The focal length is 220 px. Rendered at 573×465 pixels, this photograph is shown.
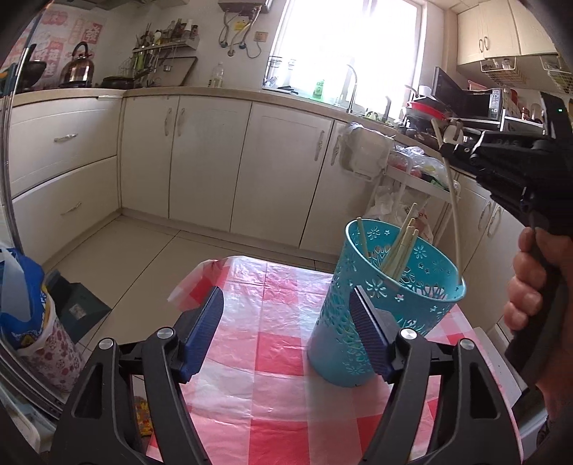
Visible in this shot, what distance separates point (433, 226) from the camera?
3.151 feet

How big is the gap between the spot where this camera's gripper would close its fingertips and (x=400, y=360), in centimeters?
8.1

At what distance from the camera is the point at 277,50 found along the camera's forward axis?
1.175m

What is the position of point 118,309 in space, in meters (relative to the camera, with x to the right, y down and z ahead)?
(-0.622, 0.285, 0.611)

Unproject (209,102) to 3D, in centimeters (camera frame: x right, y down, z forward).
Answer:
(-34.8, -59.9, 84.7)

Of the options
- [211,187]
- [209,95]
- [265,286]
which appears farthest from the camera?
[211,187]

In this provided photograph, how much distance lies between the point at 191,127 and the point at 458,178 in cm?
140.1

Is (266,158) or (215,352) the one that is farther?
(266,158)

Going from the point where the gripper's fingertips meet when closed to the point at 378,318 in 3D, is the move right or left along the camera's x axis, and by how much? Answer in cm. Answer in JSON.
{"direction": "right", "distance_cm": 4.1}

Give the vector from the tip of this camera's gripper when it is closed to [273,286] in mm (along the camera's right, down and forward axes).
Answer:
(-17, 48, 202)

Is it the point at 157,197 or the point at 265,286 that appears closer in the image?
the point at 265,286

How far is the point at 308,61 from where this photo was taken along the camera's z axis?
121.5cm

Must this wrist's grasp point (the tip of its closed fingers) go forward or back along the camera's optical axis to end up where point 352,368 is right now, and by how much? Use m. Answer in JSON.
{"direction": "forward", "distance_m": 0.050}

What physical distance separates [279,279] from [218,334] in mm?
145

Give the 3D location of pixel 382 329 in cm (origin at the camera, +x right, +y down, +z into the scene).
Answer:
(4.0, 4.0, 7.8)

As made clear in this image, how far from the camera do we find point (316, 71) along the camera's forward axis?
1.244 metres

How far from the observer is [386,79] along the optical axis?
1232 millimetres

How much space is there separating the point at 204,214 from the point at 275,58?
1195 mm

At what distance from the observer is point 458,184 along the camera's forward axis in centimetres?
74.2

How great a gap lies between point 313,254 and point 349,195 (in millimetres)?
381

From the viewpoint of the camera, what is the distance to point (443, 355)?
62 millimetres

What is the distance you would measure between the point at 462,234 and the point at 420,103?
2.669ft

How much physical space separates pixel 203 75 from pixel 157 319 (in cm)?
151.5

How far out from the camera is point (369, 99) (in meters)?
1.317

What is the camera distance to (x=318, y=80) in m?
1.251

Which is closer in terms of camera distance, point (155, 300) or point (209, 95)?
point (155, 300)

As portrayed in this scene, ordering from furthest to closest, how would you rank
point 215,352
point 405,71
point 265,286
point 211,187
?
point 405,71 > point 211,187 > point 265,286 > point 215,352
